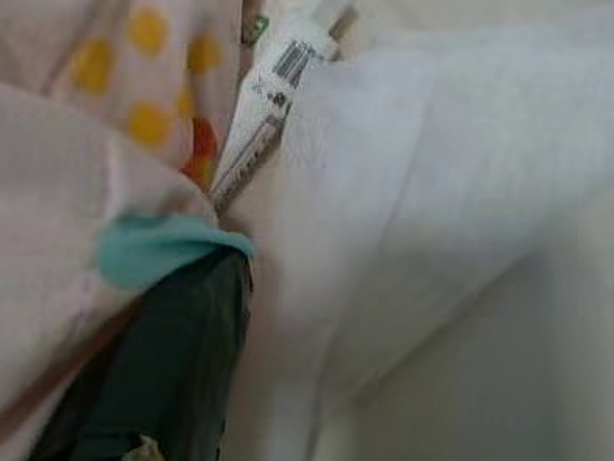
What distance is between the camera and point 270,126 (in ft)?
0.379

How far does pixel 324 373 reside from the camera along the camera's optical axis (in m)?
0.108

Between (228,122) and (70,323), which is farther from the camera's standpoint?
(228,122)

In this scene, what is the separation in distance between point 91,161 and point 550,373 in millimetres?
76

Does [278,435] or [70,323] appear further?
[278,435]

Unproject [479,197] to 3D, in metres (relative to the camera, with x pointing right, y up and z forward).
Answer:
(0.028, 0.005, 0.099)

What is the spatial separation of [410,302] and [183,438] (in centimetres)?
4.5

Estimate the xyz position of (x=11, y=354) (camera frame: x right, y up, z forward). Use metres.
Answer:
(-0.031, -0.013, 0.072)

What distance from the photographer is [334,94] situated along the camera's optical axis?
0.112 meters

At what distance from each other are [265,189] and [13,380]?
0.054 meters

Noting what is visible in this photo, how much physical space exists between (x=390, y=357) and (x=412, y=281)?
0.014 m

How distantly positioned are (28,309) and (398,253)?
0.054 meters

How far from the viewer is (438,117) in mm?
102

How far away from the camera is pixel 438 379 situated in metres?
0.105

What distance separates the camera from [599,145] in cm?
9.5

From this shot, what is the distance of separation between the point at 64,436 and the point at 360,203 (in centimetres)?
5.5

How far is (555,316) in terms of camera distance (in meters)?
0.101

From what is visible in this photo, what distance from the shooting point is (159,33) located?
0.319 feet

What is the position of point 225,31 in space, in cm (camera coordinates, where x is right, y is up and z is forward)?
(-1.4, 3.5, 10.9)

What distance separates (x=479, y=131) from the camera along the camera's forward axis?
9.9 cm
